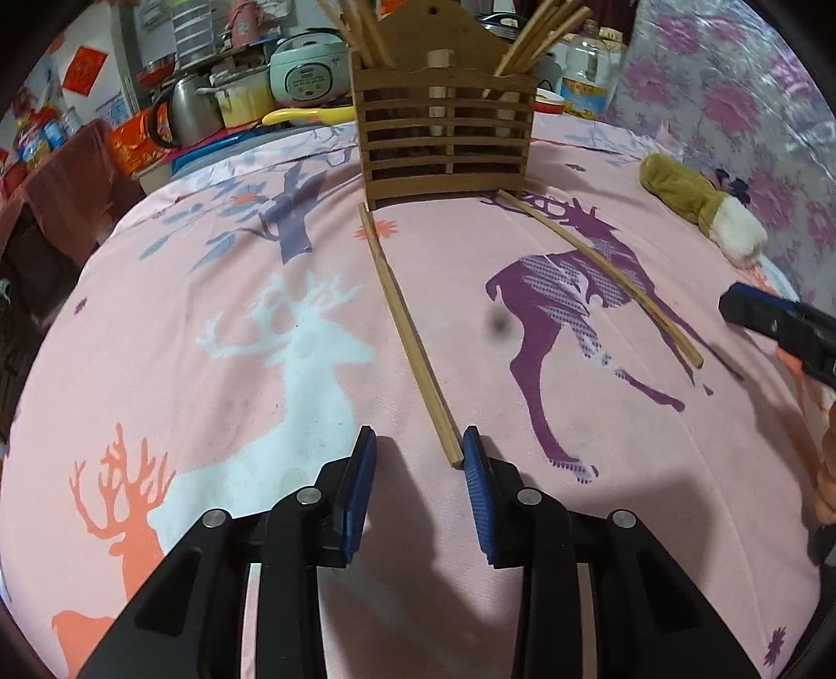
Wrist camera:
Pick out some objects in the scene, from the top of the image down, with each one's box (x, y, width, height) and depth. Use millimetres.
1. yellow plastic handle: [262, 106, 94, 19], 446 mm
2. wooden chopstick: [498, 190, 206, 179], 155 mm
3. wooden chopstick: [358, 203, 105, 265], 133 mm

